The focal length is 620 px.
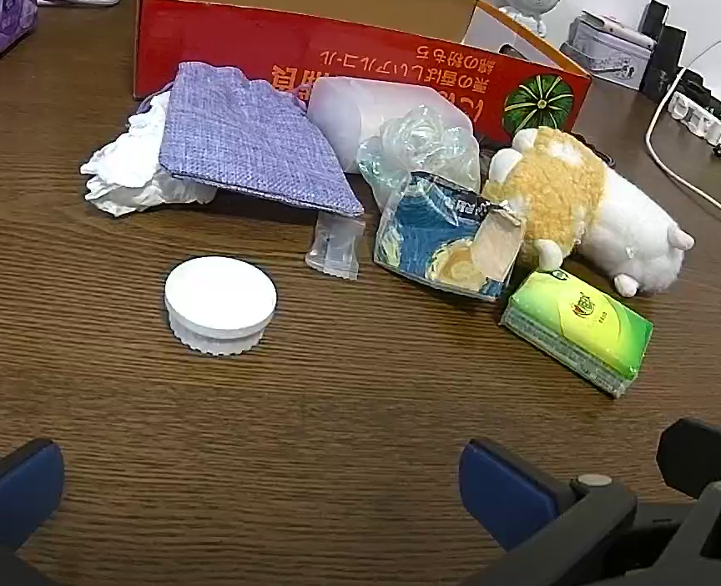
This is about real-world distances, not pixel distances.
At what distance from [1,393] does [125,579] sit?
8.0 cm

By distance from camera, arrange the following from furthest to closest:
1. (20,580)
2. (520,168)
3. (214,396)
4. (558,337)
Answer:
(520,168) → (558,337) → (214,396) → (20,580)

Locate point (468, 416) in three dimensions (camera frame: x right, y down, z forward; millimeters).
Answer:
(42, 47, 234)

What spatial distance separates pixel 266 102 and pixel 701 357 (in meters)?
0.293

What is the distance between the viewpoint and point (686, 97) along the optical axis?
0.775m

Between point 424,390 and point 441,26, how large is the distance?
1.609 feet

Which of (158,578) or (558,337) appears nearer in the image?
(158,578)

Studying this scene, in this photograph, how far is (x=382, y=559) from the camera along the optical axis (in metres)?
0.178

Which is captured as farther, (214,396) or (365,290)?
(365,290)

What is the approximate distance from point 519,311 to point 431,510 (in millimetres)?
107

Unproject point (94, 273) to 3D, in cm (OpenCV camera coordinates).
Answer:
(-10.9, -0.8, 24.0)

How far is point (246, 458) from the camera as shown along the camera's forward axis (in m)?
0.193

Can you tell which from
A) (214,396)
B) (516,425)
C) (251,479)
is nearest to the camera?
(251,479)

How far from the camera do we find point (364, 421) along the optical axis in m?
0.218

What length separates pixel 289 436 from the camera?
20.5cm

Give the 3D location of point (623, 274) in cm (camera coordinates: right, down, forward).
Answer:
(14.9, -1.0, 33.1)

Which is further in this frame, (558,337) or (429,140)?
(429,140)

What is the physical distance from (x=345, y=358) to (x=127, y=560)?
0.378 ft

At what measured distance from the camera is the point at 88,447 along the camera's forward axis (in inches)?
7.05

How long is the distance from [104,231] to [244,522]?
153mm

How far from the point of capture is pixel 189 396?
20.7 centimetres

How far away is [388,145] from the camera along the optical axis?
0.305m

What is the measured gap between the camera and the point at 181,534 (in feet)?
0.545
